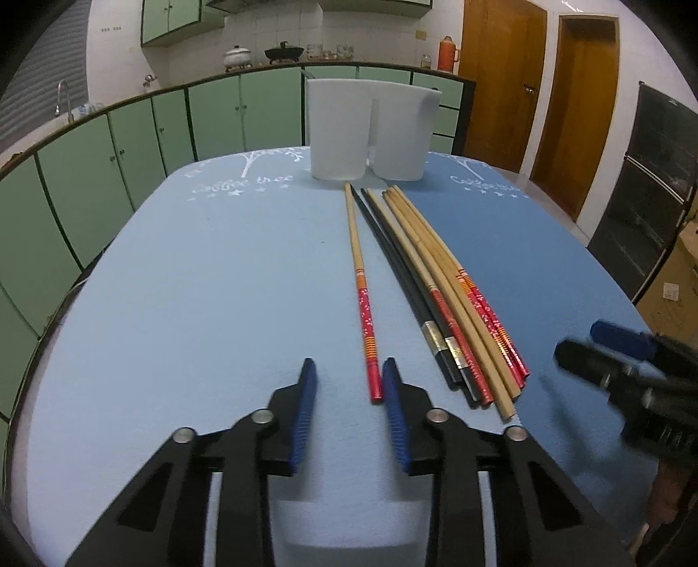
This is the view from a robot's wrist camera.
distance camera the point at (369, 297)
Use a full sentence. From the lens, the point at (369, 297) is about 0.165 metres away.
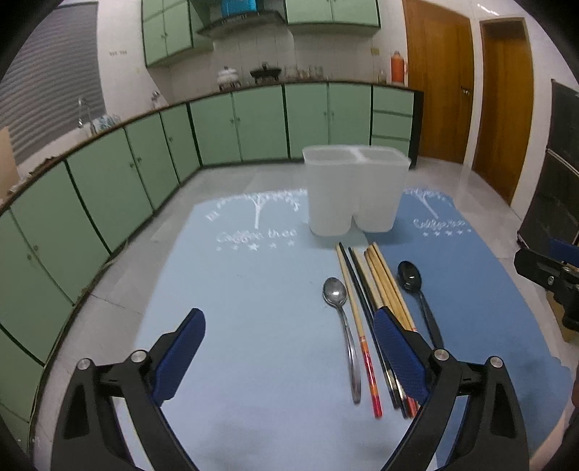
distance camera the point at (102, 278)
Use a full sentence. From the lens, the point at (102, 278) is about 1.011 metres away.
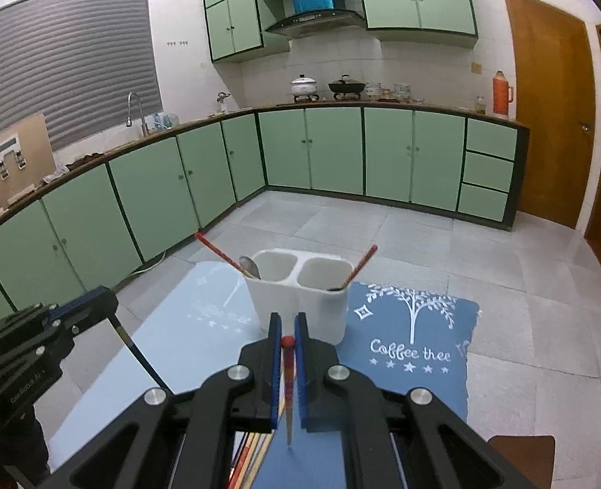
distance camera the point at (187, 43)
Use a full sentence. From the lens, the point at (187, 43) is about 1.778 metres away.
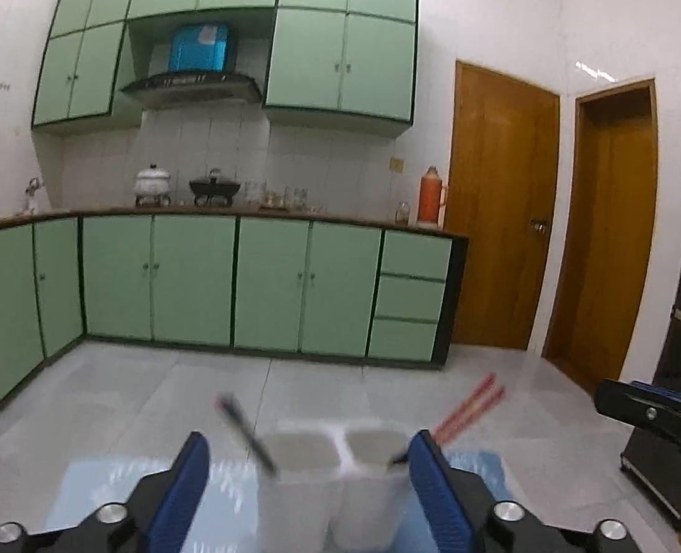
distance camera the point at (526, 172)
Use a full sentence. From the lens, the point at (526, 172) is about 2.482 metres away.
